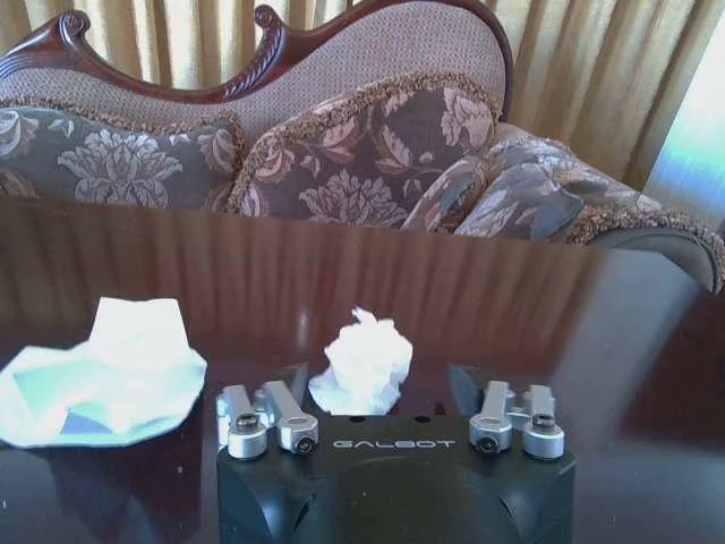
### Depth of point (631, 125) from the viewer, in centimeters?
206.9

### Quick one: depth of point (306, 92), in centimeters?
137.2

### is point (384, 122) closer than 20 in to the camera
no

